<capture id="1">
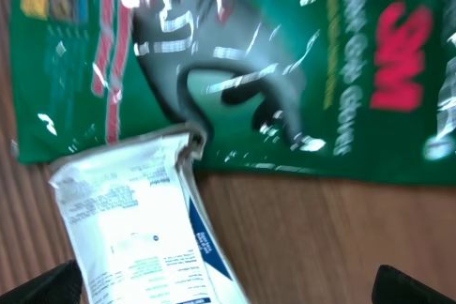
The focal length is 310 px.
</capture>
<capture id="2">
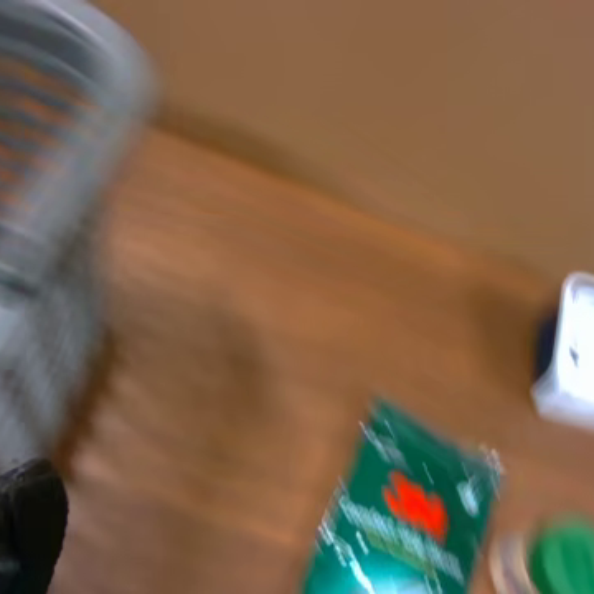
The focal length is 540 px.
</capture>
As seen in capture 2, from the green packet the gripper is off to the left.
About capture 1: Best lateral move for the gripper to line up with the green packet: right.
